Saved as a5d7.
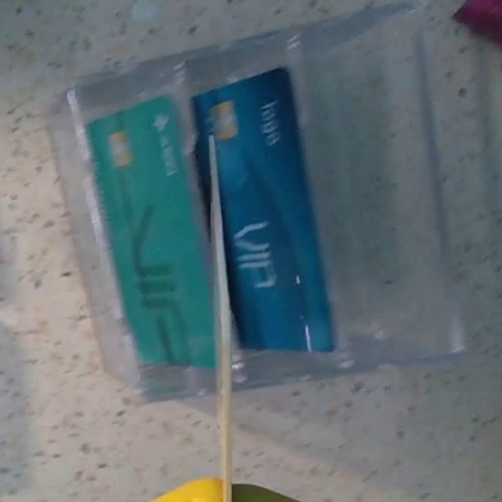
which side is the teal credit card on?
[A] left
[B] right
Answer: [A] left
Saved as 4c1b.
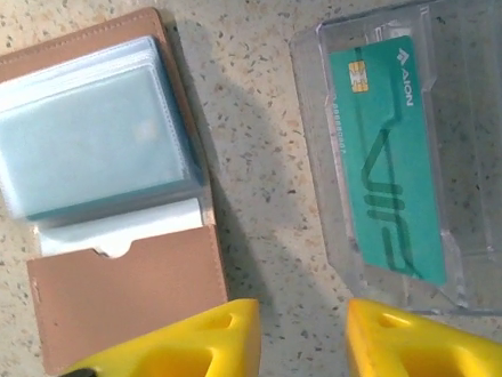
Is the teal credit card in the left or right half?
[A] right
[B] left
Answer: [A] right
